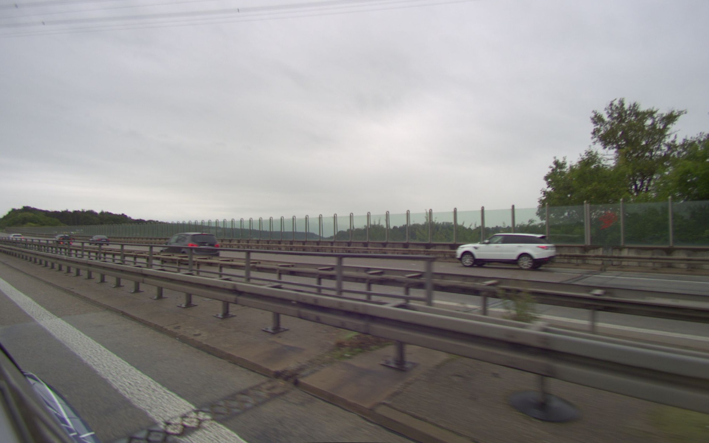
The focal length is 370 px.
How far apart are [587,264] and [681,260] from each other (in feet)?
16.8

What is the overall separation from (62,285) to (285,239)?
28436mm

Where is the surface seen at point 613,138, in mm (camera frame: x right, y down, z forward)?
(28172, -8505, 39245)

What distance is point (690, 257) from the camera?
56.1ft

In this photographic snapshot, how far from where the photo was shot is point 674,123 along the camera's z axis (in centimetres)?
3810

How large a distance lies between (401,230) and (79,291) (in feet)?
74.6

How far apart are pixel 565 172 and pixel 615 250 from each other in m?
10.7

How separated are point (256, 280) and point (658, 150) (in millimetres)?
43924

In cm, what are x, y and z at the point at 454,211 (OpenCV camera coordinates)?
(748, -63, 2628)

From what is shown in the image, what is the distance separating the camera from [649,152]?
3793cm

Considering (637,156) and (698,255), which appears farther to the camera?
(637,156)

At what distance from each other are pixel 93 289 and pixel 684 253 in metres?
24.7

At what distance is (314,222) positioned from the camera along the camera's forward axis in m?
36.2

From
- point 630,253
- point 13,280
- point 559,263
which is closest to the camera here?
point 13,280

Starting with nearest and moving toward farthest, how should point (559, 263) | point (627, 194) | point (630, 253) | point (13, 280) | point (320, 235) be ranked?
point (13, 280) → point (559, 263) → point (630, 253) → point (627, 194) → point (320, 235)

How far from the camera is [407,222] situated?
1141 inches

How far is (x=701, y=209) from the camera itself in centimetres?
2219

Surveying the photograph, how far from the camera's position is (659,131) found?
35.2 metres

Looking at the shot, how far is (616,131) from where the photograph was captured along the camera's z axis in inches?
1513

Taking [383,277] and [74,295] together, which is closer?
[74,295]

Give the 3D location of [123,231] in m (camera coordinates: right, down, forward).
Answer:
(-45.78, 2.20, 74.73)

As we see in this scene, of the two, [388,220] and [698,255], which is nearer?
[698,255]

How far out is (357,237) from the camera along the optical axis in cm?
3841
